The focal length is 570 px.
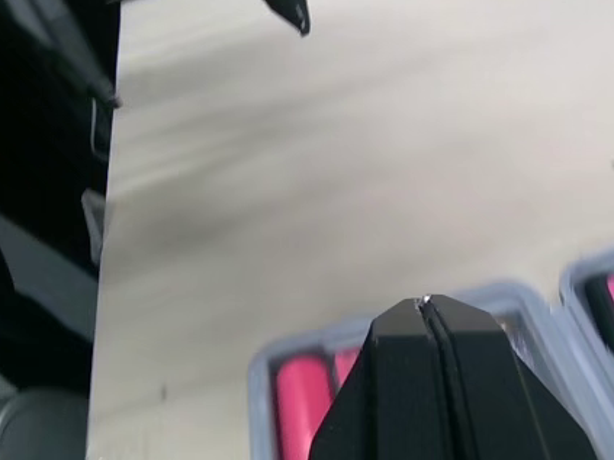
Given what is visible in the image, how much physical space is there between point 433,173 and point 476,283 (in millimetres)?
84

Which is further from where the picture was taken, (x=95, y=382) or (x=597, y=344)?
(x=95, y=382)

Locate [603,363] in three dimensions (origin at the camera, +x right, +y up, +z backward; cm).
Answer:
(10.8, -4.9, -19.5)

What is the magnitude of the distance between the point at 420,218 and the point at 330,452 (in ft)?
0.783

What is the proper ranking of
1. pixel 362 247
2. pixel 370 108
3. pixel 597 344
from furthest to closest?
pixel 370 108 > pixel 362 247 > pixel 597 344

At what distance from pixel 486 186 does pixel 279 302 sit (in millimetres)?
126

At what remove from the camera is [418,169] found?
0.321 metres

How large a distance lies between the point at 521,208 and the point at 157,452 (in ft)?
0.667

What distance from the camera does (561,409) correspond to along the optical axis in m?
0.064

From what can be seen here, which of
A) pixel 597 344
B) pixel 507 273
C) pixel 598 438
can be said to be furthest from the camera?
pixel 507 273

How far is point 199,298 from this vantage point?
288mm

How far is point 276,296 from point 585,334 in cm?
14.0

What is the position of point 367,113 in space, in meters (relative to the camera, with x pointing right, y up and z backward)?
(0.039, 0.075, -0.373)

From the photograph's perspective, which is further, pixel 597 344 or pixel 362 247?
pixel 362 247

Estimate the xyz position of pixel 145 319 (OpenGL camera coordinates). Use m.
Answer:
(-0.079, -0.045, -0.287)

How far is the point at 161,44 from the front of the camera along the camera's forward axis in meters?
0.545

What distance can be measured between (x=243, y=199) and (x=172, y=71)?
0.198 metres

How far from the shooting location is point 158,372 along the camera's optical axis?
26.1 centimetres

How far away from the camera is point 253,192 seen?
1.118 ft

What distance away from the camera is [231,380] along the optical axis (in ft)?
0.811

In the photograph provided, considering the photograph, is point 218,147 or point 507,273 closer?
point 507,273

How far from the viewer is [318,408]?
20.7 cm

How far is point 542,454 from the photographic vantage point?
2.24 inches
